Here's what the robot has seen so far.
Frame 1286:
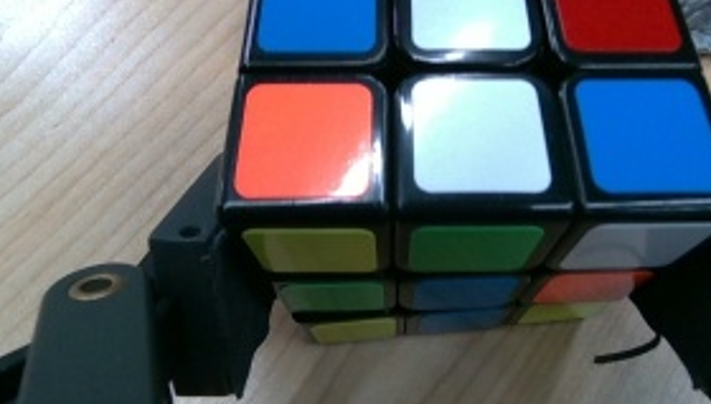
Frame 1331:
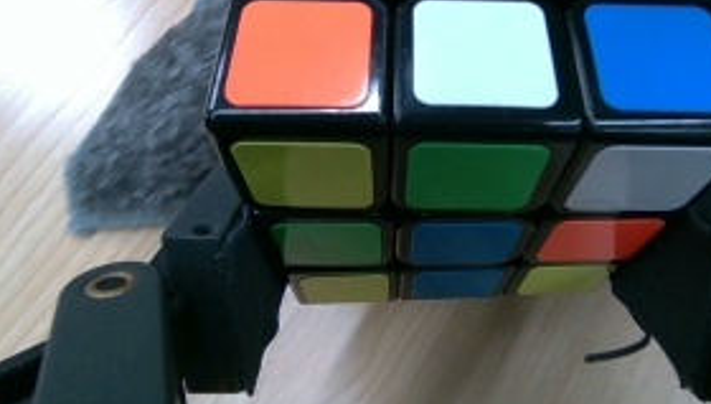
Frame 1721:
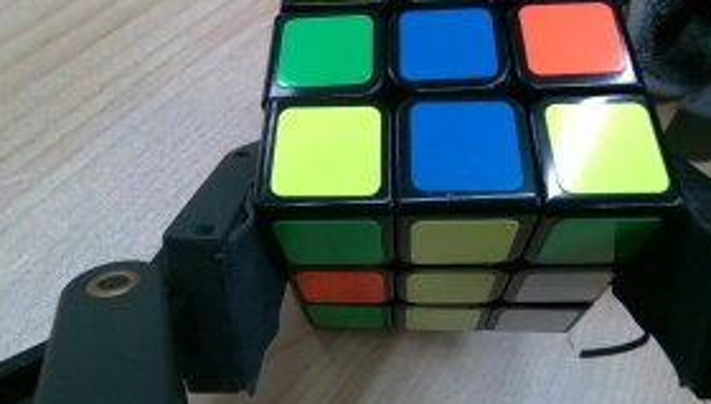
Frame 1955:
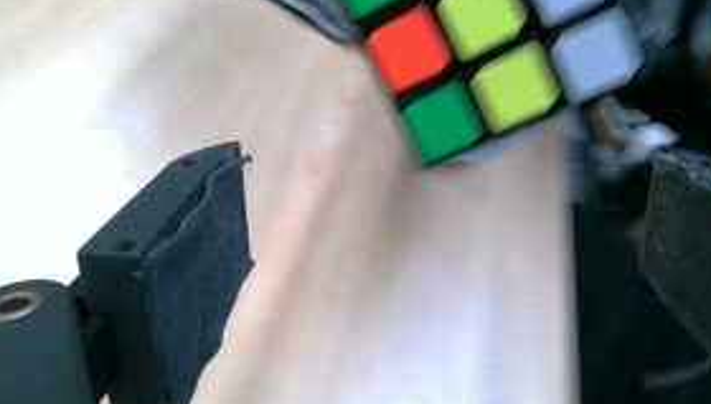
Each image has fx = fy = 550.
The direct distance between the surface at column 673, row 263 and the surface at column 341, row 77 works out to 195 millimeters.
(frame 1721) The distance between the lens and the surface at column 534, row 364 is 133 millimeters.
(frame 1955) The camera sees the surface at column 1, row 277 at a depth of 155 millimeters.
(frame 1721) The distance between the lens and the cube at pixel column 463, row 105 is 71 millimeters.
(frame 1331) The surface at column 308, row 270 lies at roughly 89 millimeters from the camera.
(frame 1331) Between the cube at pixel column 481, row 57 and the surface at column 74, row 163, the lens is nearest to the cube at pixel column 481, row 57.
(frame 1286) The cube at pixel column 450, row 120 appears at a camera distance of 59 millimeters.
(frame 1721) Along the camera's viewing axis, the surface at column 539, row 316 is 95 millimeters out.
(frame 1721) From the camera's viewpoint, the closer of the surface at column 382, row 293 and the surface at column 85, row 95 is the surface at column 382, row 293.
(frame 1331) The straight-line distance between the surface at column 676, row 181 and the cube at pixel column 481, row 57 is 27 millimeters.
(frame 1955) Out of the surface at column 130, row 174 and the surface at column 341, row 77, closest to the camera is the surface at column 130, row 174.
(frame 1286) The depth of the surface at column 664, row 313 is 76 millimeters.
